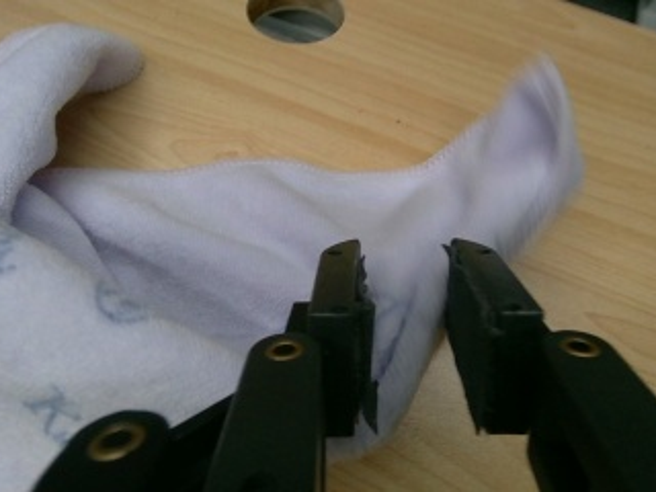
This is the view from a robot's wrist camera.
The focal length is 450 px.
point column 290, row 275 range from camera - 15.3cm
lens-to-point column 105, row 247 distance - 16.1cm
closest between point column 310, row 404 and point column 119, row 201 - point column 310, row 404
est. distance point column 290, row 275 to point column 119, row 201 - 6.8cm
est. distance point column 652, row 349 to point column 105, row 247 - 20.3cm
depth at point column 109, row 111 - 19.9cm
